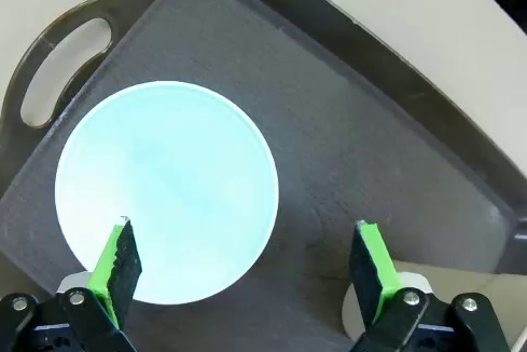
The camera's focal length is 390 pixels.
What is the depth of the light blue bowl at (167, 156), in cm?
19.5
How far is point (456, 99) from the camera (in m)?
0.282
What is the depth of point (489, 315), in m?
0.076
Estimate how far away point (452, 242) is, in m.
0.259
